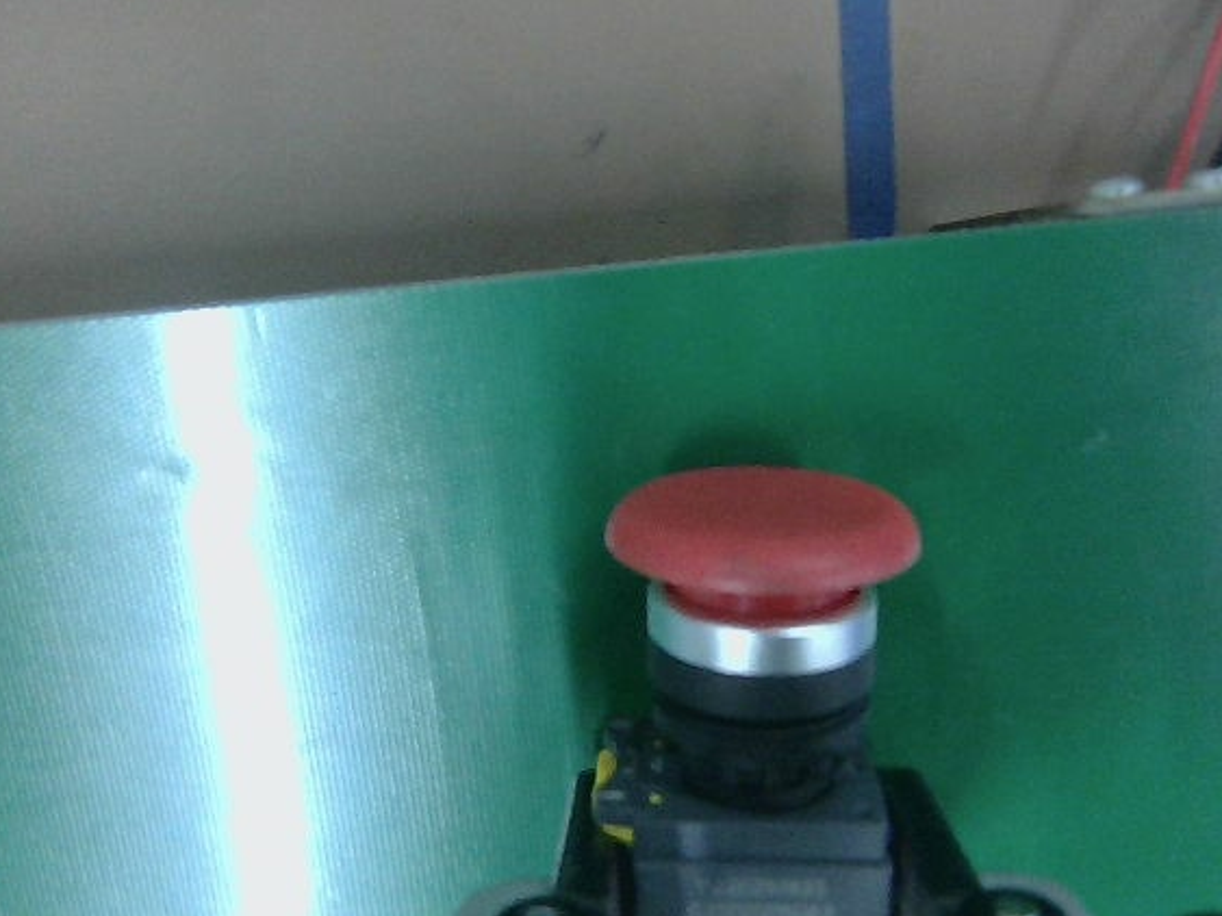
I need the length of the red button. [mm]
40

Depth estimate for the red button, please. [mm]
125

